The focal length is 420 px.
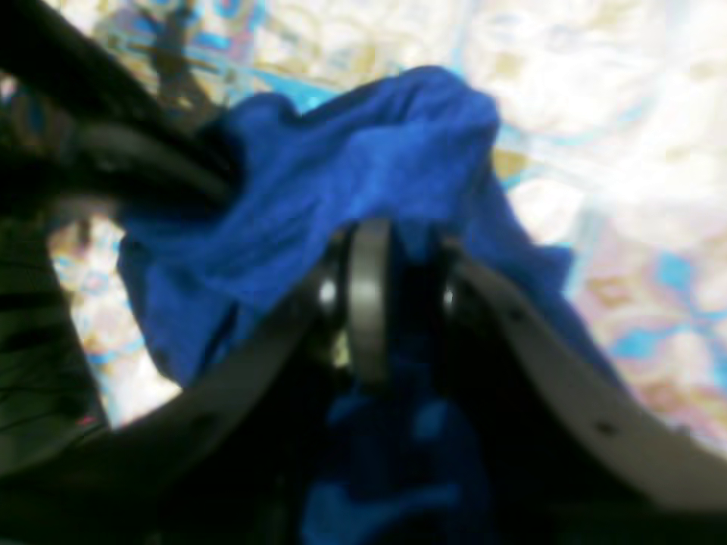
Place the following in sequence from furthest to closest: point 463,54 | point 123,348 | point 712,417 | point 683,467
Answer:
point 123,348, point 463,54, point 712,417, point 683,467

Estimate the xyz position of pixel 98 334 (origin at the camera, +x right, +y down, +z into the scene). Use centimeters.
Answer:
(-14.2, 3.4, 23.6)

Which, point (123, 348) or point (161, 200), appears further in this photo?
point (123, 348)

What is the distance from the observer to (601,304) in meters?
0.155

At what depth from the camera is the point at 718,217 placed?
5.61 inches

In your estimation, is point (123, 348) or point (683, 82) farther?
point (123, 348)

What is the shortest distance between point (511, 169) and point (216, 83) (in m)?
0.149

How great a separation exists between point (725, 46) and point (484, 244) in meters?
0.117

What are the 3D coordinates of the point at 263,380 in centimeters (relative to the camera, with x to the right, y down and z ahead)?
(-1.6, 1.7, 6.8)

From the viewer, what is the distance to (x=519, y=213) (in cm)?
16.5

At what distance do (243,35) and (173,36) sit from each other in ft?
0.133

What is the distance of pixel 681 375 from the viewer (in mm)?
146

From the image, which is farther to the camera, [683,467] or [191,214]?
[191,214]

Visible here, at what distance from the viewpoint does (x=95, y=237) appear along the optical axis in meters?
0.235

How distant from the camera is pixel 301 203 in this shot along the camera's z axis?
16.4cm

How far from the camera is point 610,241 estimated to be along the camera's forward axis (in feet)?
0.505

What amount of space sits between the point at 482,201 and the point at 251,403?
132mm

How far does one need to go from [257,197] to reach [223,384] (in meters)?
0.112

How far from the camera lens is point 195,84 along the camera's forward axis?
0.214m

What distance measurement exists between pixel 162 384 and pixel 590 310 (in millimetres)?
208

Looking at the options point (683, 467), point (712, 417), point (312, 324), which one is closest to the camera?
point (683, 467)

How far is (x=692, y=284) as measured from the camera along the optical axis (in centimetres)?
14.5

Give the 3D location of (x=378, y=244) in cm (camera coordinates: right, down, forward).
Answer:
(0.4, -0.7, 10.0)
